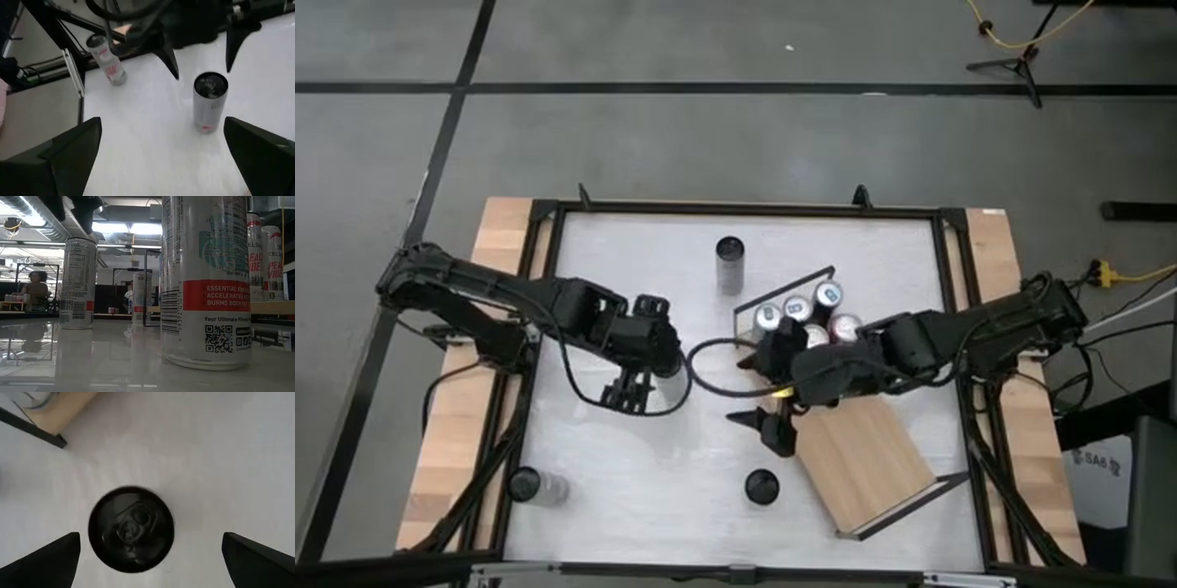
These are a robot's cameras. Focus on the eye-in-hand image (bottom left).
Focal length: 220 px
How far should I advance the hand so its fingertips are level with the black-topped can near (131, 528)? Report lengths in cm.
2.0 centimeters forward.
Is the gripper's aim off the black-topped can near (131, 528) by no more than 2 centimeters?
yes
